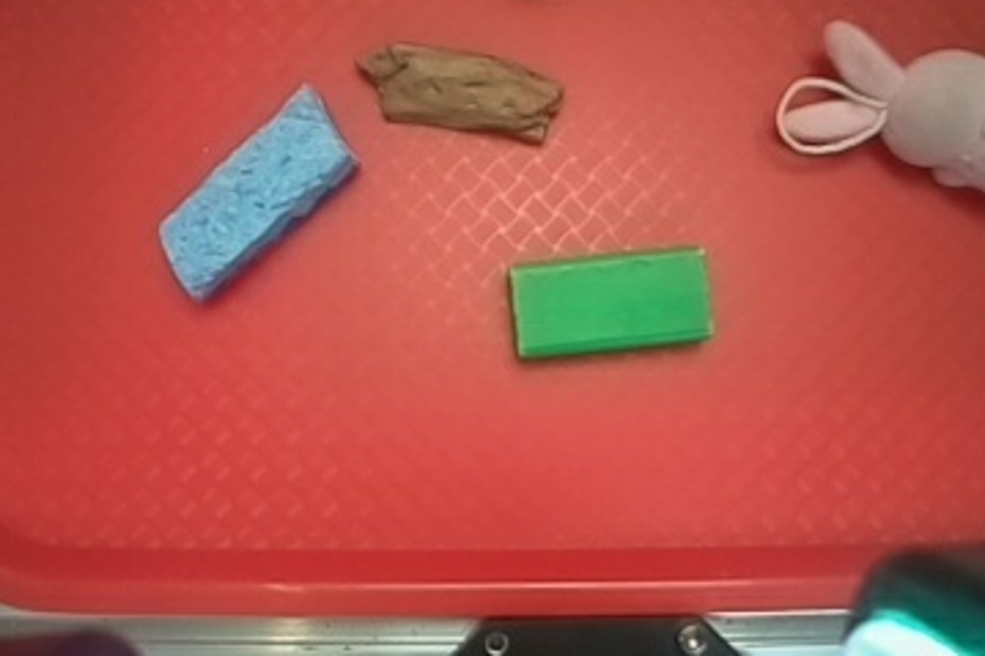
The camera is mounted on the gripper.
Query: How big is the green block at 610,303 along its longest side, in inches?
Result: roughly 2.5 inches
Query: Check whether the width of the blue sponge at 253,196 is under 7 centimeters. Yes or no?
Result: yes
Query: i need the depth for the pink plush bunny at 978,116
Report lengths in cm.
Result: roughly 28.1 centimeters
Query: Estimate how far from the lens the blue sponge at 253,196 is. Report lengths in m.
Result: roughly 0.284 meters
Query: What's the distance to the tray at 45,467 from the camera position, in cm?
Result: roughly 28.8 centimeters
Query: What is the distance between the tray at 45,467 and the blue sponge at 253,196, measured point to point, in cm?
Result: roughly 11.1 centimeters
